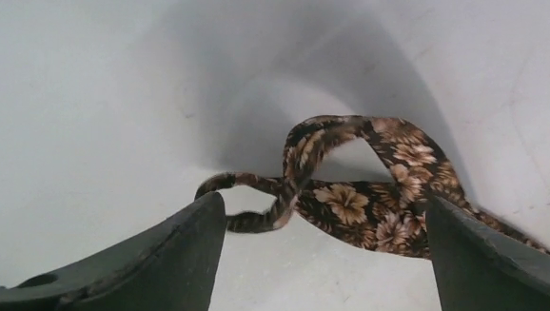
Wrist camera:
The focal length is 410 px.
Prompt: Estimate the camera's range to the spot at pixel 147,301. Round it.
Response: about 0.09 m

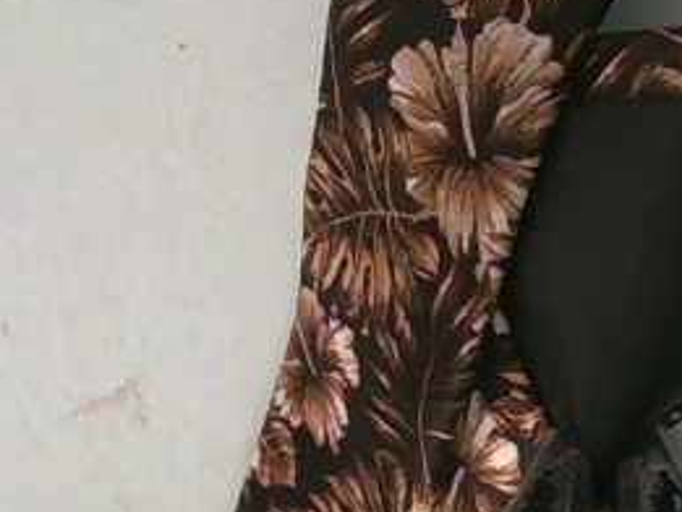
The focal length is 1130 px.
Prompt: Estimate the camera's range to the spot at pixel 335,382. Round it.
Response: about 0.16 m

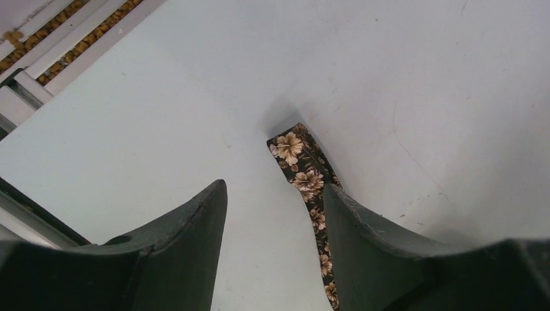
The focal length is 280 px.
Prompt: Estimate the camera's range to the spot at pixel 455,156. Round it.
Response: about 0.36 m

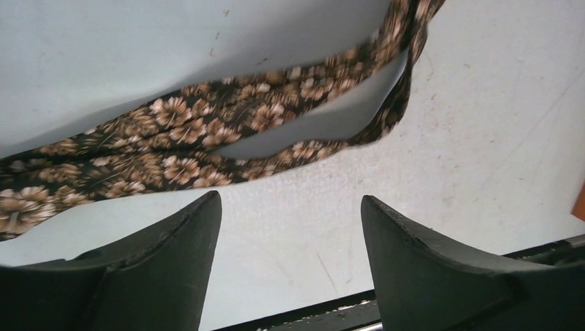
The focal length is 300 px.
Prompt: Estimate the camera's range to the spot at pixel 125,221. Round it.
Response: about 0.23 m

